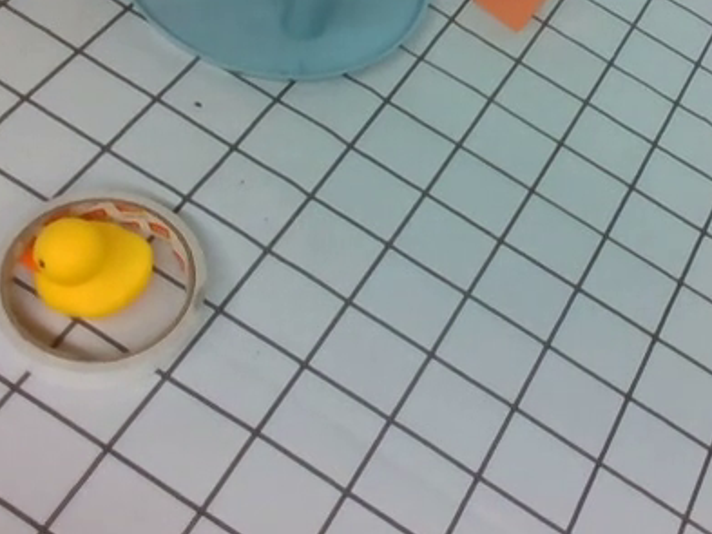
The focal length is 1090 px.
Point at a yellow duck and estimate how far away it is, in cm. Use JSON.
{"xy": [91, 267], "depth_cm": 47.5}
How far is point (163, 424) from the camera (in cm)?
48.2
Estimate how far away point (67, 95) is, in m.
0.556
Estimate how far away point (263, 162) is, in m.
0.569
